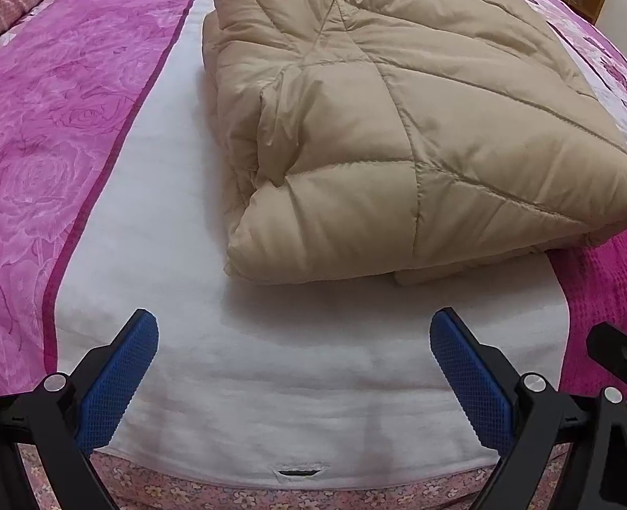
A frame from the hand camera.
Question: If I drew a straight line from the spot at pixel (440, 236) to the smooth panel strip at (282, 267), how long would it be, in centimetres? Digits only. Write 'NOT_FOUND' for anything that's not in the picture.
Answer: NOT_FOUND

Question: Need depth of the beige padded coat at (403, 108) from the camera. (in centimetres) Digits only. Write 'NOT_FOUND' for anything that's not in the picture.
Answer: 11.3

